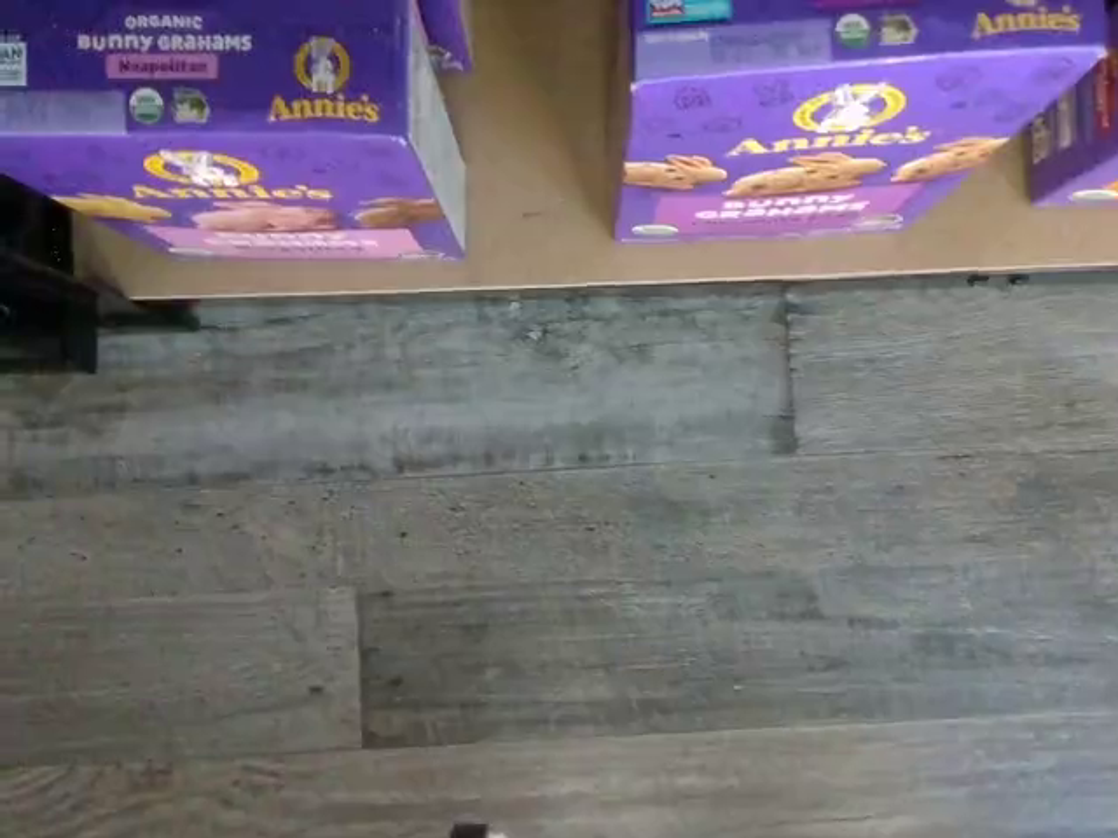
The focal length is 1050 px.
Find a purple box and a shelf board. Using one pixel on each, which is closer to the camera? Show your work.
Purple box: at (790, 117), depth ≈ 33.9 cm
Shelf board: at (530, 112), depth ≈ 50.6 cm
Comparison: 33.9 < 50.6
Closer: purple box
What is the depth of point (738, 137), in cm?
35.3
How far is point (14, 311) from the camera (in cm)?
49.4
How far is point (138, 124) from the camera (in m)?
0.303
